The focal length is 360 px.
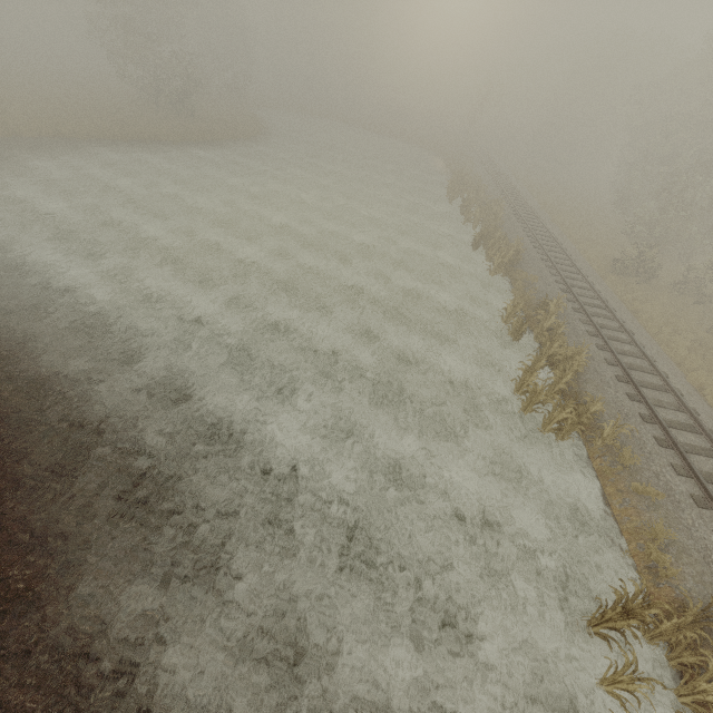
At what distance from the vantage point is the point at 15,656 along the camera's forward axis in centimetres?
578

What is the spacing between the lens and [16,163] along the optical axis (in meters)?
21.2

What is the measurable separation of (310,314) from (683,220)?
25.9 meters

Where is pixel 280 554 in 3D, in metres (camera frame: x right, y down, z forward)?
(-1.65, 4.27, 7.70)

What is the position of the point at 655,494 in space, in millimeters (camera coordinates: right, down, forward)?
(8063, 3709, 9609)

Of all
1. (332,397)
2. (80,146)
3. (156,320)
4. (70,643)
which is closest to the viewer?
(70,643)

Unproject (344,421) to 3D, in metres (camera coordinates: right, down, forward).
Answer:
(-0.35, 1.98, 10.80)

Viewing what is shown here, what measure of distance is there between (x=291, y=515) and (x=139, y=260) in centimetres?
1346

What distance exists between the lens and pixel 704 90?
30.3 m

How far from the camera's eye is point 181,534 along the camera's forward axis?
762 centimetres

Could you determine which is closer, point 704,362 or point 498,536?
point 498,536

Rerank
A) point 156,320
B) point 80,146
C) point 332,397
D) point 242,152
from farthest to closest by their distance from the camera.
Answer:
point 242,152 → point 80,146 → point 156,320 → point 332,397

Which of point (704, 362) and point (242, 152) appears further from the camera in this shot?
point (242, 152)

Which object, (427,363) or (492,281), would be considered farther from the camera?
(492,281)

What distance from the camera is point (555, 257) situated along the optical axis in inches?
885

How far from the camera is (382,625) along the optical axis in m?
7.08

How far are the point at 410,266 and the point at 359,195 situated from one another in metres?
11.8

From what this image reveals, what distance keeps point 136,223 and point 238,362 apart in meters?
12.0

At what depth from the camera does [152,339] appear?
1198 cm

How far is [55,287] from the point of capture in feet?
43.0

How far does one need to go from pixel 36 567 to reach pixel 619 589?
12.5 m
